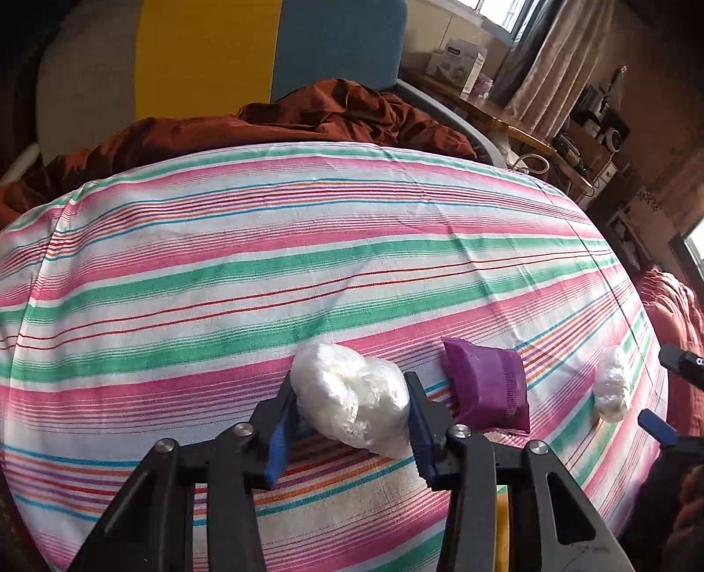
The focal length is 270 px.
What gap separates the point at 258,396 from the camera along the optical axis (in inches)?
4.55

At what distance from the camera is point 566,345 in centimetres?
18.6

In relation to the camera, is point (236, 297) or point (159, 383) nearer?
point (159, 383)

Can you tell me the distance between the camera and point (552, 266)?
242 millimetres

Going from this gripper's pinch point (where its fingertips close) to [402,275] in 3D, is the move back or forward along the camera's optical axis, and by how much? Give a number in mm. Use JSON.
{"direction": "forward", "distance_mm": 45}

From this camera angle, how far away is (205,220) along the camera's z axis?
0.526 feet

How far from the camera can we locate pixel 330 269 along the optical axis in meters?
0.163

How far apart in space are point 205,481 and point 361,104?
0.507 m

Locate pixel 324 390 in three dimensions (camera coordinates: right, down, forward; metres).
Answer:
(-0.009, 0.029, 0.092)

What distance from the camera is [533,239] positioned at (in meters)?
0.260

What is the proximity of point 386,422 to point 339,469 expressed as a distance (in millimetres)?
38

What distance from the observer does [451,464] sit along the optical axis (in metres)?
0.066

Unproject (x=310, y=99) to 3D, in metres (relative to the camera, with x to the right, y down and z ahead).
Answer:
(-0.060, -0.314, 0.315)

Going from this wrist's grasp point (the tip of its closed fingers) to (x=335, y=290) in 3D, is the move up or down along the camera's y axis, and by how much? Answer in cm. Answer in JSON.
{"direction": "up", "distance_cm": 4.4}

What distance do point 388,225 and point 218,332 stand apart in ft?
0.472

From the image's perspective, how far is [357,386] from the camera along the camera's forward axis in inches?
3.80

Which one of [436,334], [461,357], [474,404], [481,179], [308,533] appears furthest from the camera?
[481,179]

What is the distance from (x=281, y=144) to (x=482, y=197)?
0.231 metres

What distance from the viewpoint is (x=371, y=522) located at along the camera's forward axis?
0.310 ft

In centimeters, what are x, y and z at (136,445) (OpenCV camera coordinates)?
(-10.0, 6.5, 8.4)

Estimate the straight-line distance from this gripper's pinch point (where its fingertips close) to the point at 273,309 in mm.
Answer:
54

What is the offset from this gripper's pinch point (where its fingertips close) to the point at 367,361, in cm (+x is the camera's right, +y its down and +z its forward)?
(0.7, -1.3, -2.6)

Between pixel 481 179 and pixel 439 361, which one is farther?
pixel 481 179

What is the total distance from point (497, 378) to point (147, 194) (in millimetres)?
274

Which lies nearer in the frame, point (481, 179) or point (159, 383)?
point (159, 383)

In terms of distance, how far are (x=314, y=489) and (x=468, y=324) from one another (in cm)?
13.7

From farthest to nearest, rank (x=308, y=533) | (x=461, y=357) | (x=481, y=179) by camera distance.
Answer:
(x=481, y=179) > (x=461, y=357) > (x=308, y=533)
